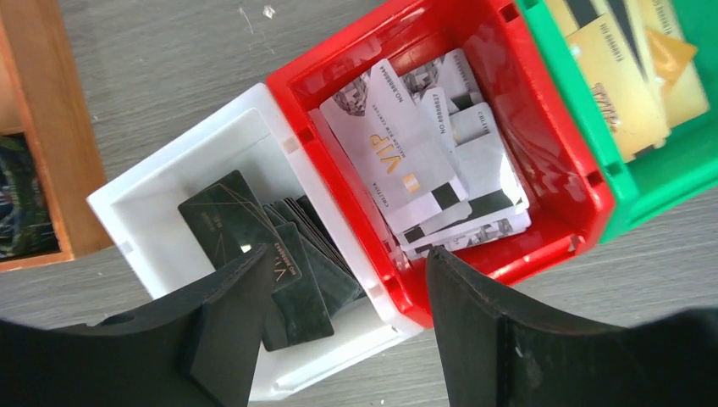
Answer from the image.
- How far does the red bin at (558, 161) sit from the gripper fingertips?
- 12.3cm
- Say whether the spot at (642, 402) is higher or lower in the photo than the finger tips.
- lower
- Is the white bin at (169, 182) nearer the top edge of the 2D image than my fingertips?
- yes
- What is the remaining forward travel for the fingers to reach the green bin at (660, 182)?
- 6.2cm
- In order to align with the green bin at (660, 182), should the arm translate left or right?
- right
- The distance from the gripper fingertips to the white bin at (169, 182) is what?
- 13.7cm
